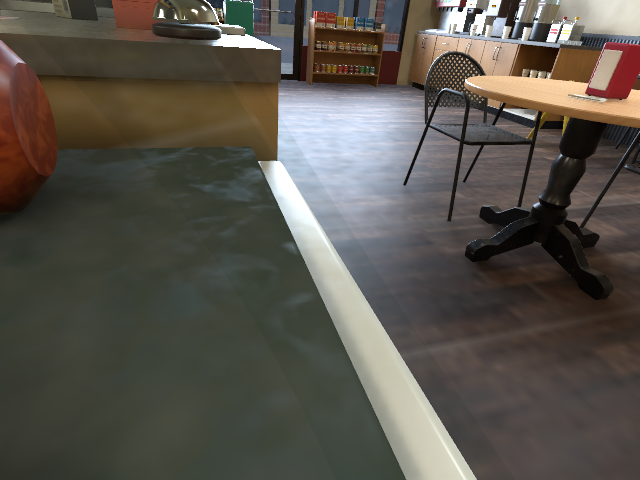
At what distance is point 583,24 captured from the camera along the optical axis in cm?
440.6

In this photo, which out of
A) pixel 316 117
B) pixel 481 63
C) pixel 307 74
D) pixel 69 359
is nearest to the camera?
pixel 69 359

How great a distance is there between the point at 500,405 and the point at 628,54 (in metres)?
1.317

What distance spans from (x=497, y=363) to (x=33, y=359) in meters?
1.334

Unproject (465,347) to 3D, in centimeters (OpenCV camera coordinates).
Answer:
(50.2, 37.1, 128.1)

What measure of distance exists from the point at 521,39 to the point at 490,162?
8.651 feet

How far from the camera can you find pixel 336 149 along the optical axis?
3.150 m

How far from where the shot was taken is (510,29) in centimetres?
466.9

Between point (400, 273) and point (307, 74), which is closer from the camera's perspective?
point (400, 273)

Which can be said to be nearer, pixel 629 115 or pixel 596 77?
pixel 629 115

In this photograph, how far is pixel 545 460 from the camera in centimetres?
95.8

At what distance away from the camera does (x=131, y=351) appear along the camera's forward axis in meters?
0.164

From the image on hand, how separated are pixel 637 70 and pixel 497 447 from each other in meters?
1.441

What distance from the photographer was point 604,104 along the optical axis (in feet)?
4.304

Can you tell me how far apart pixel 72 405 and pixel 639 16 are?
5.572 metres

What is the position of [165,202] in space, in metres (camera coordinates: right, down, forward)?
(-0.121, -0.029, 0.292)

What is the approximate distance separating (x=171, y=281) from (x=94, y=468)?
10.1 centimetres

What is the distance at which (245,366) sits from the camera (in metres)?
0.162

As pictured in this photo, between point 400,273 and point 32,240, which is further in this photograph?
point 400,273

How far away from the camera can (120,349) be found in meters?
0.165

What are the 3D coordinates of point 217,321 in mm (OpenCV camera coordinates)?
(-51, 40, 184)

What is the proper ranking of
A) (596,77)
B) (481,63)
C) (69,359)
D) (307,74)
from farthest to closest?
(307,74) → (481,63) → (596,77) → (69,359)

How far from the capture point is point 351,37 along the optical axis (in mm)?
6199
